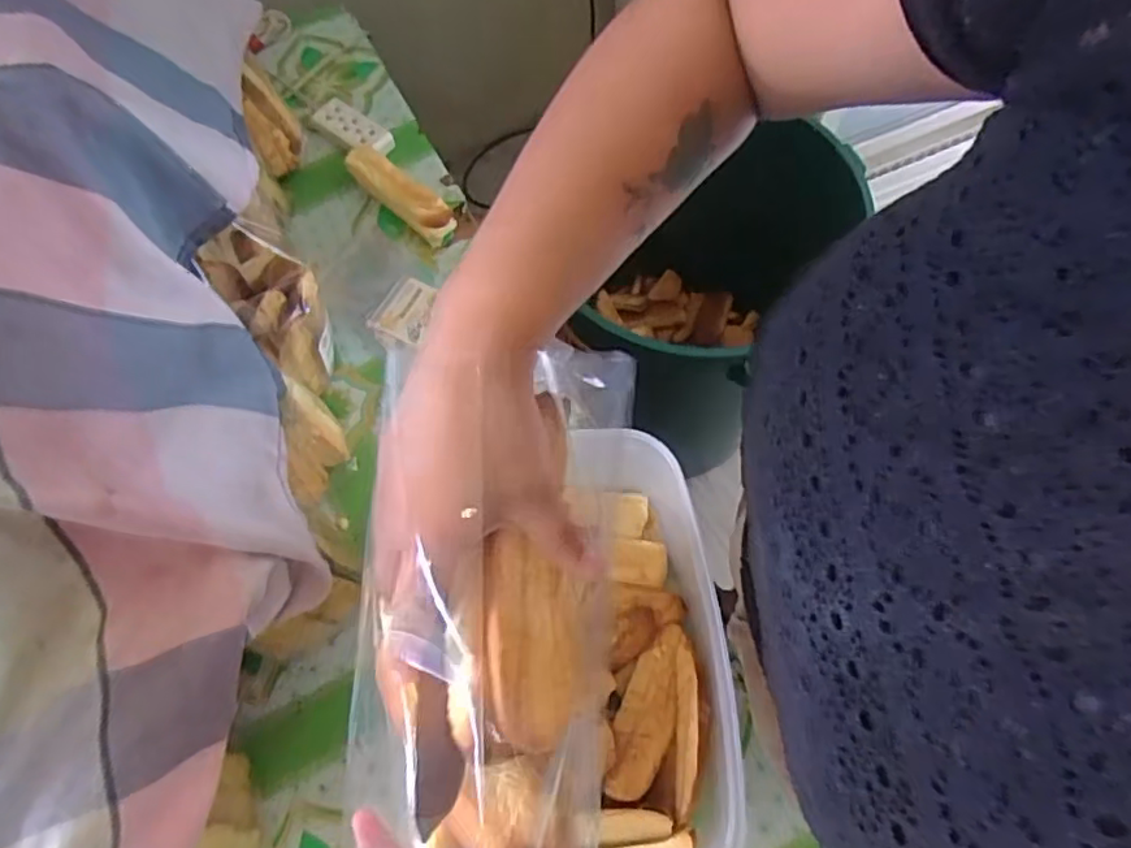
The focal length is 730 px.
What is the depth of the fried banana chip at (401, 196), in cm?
82.8
